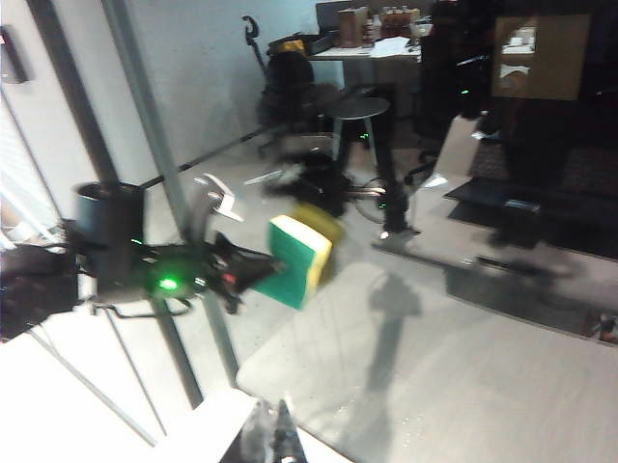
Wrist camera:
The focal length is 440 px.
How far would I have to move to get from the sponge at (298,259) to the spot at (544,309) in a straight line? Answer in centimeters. 69 cm
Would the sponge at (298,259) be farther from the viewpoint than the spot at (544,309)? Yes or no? No
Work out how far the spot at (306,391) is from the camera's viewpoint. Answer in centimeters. 84 cm
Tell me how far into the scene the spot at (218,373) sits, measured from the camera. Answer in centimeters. 91 cm
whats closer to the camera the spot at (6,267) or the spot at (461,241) The spot at (6,267)
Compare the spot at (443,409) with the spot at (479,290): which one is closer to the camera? The spot at (443,409)
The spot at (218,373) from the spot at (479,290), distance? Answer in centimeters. 61 cm
